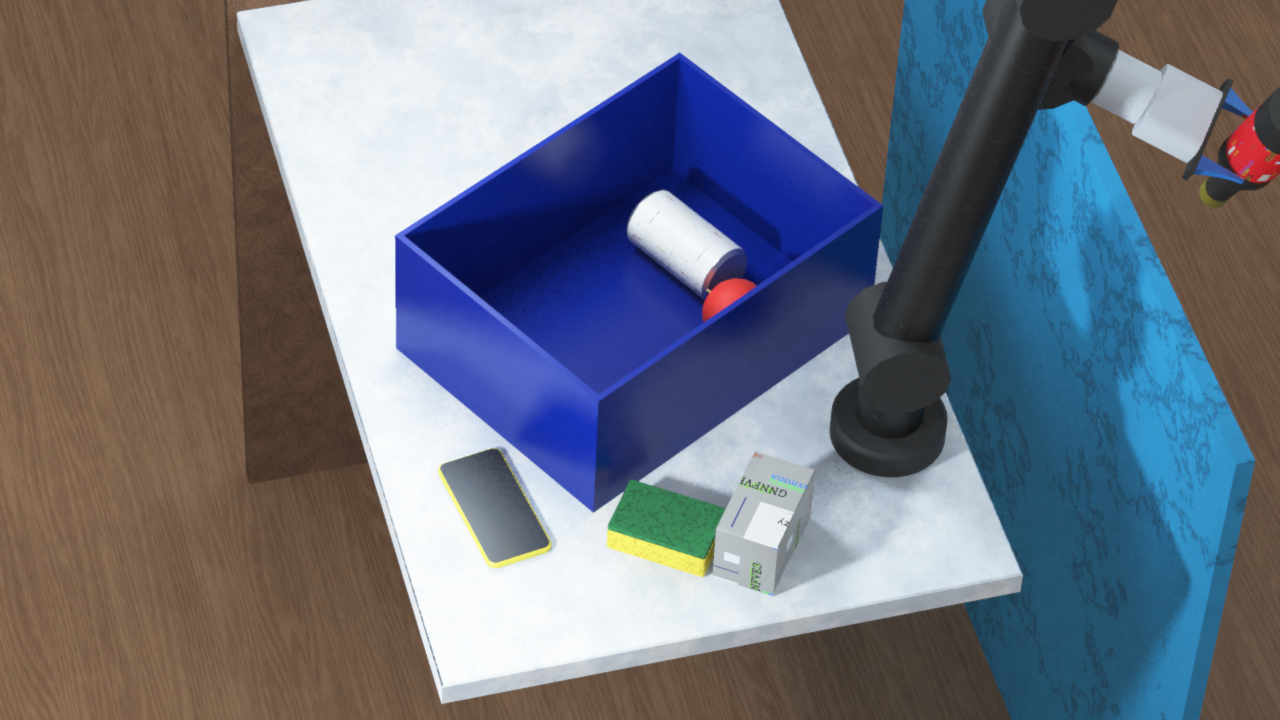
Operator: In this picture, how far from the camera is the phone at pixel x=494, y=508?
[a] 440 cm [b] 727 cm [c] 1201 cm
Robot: [a]
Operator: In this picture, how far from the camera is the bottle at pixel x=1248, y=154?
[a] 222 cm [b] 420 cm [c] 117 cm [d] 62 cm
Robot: [b]
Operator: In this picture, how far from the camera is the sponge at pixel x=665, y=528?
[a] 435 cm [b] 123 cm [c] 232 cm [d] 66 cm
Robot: [a]
